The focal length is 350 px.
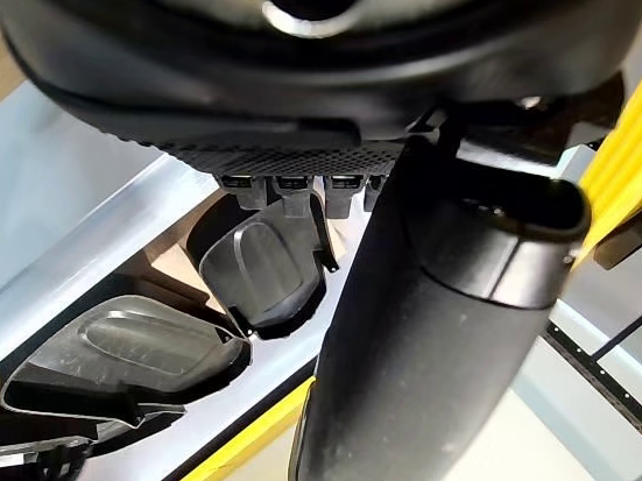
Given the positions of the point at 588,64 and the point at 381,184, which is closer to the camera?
the point at 588,64

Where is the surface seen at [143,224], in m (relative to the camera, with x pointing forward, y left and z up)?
(0.192, 0.096, 0.009)

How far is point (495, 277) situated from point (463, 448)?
0.04 metres

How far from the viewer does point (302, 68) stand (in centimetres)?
4.7

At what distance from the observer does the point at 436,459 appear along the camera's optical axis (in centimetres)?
6.8

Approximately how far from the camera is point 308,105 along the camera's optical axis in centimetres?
5.1

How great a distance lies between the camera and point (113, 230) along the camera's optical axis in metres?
0.20

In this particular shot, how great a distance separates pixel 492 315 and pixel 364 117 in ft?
0.12

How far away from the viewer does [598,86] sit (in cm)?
5.0

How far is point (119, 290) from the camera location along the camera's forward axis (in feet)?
0.90

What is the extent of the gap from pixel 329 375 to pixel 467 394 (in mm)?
26

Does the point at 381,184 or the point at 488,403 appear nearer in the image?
the point at 488,403

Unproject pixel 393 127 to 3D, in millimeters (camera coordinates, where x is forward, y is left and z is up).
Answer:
(57, -12, 18)

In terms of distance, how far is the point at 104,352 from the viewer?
305 mm

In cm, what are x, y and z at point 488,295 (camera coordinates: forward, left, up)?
(5.1, -2.5, -0.8)

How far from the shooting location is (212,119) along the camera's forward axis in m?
0.06

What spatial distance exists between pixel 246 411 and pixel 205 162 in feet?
1.63

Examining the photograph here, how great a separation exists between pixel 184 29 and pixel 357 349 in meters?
0.06

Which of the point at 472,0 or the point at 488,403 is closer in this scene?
the point at 472,0

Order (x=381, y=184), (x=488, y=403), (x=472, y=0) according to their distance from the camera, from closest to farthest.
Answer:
(x=472, y=0) < (x=488, y=403) < (x=381, y=184)

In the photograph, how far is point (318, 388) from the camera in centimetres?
7.5

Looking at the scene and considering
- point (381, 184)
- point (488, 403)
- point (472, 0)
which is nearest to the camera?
point (472, 0)

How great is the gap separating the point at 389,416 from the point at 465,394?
14 millimetres
